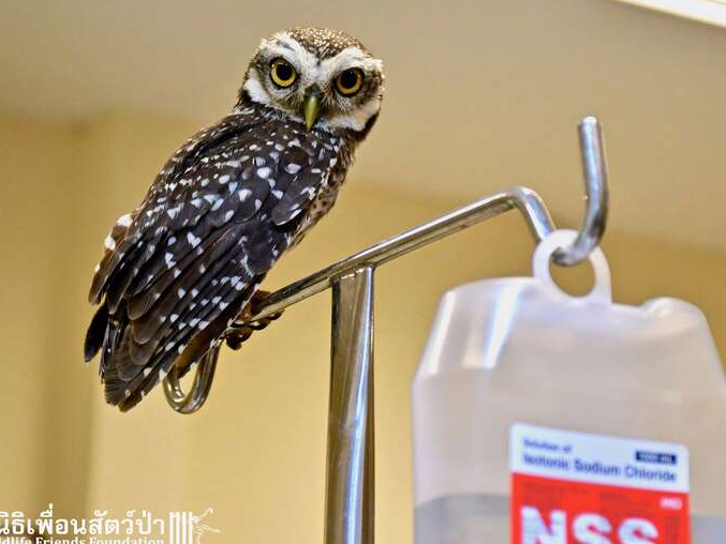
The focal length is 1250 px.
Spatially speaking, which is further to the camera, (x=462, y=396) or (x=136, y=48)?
(x=136, y=48)

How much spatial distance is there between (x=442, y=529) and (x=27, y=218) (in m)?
2.19

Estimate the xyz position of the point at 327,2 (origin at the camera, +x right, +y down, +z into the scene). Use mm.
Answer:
(-63, -478, 2212)

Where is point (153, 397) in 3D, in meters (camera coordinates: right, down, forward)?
(-0.41, 0.25, 2.43)

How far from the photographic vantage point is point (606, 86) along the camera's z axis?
2473 mm

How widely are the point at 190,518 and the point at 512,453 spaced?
2.00 meters

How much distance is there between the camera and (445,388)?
502 mm

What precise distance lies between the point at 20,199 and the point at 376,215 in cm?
80

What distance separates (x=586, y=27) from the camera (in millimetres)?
2256

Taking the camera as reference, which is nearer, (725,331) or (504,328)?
(504,328)

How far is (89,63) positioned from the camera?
94.8 inches

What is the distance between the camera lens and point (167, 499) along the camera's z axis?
2.38m

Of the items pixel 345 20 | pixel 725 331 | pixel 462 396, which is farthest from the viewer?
pixel 725 331

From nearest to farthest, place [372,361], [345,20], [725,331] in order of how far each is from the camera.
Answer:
[372,361] < [345,20] < [725,331]

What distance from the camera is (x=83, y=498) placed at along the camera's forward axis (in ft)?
7.66

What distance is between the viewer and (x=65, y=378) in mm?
2439

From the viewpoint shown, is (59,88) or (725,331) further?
(725,331)

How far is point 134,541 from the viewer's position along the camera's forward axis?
7.59 ft

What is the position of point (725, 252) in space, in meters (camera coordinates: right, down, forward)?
(0.96, -0.05, 3.30)

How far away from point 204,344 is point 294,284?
0.41 meters

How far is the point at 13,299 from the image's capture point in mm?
2482

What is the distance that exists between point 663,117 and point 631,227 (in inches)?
23.8

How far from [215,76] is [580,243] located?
204 cm
